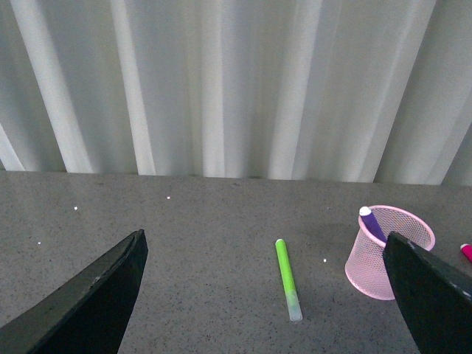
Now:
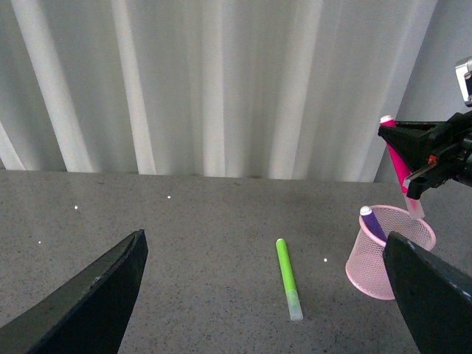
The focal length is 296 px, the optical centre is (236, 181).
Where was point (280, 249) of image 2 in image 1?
[280, 250]
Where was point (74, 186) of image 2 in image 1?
[73, 186]
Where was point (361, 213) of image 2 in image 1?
[361, 213]
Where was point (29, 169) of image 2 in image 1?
[29, 170]
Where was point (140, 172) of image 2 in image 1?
[140, 173]
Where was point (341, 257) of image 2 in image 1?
[341, 257]
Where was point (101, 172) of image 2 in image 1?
[100, 172]
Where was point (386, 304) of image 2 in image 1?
[386, 305]
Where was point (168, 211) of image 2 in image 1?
[168, 211]
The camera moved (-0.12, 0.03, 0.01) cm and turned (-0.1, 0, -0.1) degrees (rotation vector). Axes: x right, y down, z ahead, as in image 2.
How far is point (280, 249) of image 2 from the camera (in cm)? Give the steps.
In image 1: (280, 250)
Lens distortion: small
Corrected for the turn = (280, 250) rotated by (0.1, 0, 0.1) degrees = (280, 250)
Disparity in y = 250 − 249 = 1 px, too small to triangulate
Depth ≈ 45.8 cm
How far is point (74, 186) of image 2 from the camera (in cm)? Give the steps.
In image 1: (73, 186)
Lens distortion: small
Corrected for the turn = (73, 186) rotated by (0.1, 0, 0.1) degrees = (73, 185)
Disparity in x = 73 − 74 = -1 px, too small to triangulate
Depth ≈ 60.2 cm
